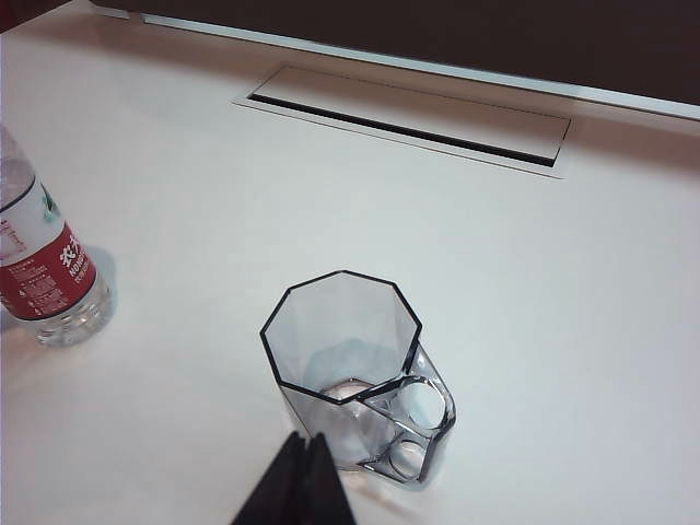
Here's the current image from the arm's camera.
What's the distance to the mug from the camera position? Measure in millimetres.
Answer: Around 331 millimeters
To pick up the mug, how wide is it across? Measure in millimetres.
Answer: Around 79 millimeters
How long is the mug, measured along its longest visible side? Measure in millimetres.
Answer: Around 136 millimeters
